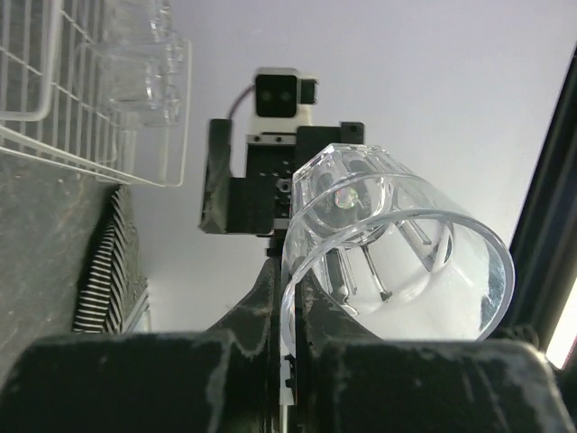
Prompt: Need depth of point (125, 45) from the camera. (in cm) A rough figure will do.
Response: 46 cm.

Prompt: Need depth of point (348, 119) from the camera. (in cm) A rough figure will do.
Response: 75 cm.

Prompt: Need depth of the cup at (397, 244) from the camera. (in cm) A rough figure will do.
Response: 17 cm.

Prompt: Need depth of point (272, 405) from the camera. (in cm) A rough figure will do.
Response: 6 cm.

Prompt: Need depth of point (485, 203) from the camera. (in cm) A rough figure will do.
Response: 84 cm.

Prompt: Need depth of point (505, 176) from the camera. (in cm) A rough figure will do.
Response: 82 cm.

